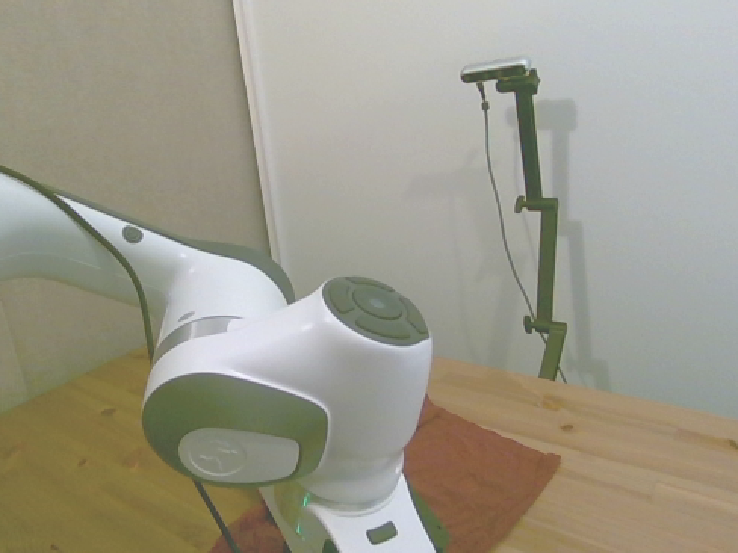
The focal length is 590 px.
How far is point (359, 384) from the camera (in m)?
0.339
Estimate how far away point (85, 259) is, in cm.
40.5
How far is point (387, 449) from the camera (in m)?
0.365
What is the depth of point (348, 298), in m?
0.351
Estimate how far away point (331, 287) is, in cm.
36.0
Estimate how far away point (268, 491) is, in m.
0.502
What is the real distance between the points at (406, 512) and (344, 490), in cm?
5.6
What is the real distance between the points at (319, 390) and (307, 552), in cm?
18.3
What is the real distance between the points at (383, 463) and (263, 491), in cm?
17.6
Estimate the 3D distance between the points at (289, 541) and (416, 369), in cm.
22.4
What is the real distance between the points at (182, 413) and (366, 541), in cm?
15.4
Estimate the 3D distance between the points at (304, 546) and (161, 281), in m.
0.230
